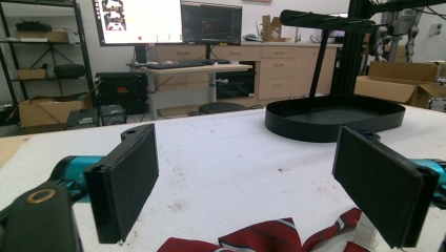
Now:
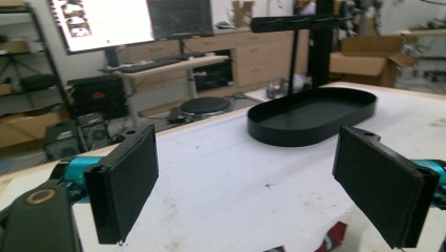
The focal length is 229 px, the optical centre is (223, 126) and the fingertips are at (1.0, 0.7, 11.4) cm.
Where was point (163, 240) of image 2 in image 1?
[167, 201]
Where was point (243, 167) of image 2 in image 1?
[257, 152]
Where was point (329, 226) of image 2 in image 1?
[343, 211]
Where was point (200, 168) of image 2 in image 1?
[213, 148]
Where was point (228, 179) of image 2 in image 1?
[240, 160]
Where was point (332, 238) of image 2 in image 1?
[345, 221]
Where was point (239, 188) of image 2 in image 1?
[250, 168]
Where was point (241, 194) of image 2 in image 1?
[252, 174]
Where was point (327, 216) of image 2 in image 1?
[341, 203]
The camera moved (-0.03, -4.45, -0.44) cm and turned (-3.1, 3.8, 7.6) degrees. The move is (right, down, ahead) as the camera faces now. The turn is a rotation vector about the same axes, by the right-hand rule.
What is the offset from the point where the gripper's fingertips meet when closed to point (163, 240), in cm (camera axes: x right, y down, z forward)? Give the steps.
Match in image 1: (167, 201)
Lens distortion: small
With the camera's turn undone = (167, 201) rotated by (3.1, -3.8, -7.6) degrees = (161, 196)
Shift in y = 196 - 240 = -44 px
Pixels from centre = 196 - 126 = 70 px
Depth = (focal length · move down - pixels from centre · move ahead) / shift = (229 · (-4.45) - 70 · (-0.44)) / (-44) = (-1019.05 - (-30.8)) / (-44) = -988.25 / (-44) = 22.5 cm
Right of the camera ≈ -5.9 cm
Down from the camera ≈ 11.4 cm
From the fingertips = (right, down, depth) - fingertips = (-5.9, 11.4, 22.5) - (1.0, 0.7, 11.4) = (-6.9, 10.7, 11.1) cm
Would closing now pinch that exact spot? no
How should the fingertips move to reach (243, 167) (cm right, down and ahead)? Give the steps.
Match in image 1: (257, 152)
Lens distortion: small
With the camera's turn undone = (257, 152) rotated by (3.1, -3.8, -7.6) degrees = (244, 136)
Shift in y = 136 - 167 = -31 px
Pixels from centre = 136 - 126 = 10 px
Depth = (focal length · move down - pixels from centre · move ahead) / shift = (229 · (-4.45) - 10 · (-0.44)) / (-31) = (-1019.05 - (-4.4)) / (-31) = -1014.65 / (-31) = 32.7 cm
Right of the camera = (x - centre x) · depth / focal length = (243 - 223) · 32.7 / 229 = 2.9 cm
Down from the camera = (y - centre y) · depth / focal length = (167 - 126) · 32.7 / 229 = 5.9 cm
From the fingertips = (right, down, depth) - fingertips = (2.9, 5.9, 32.7) - (1.0, 0.7, 11.4) = (1.9, 5.2, 21.3) cm
Would closing now pinch that exact spot? no
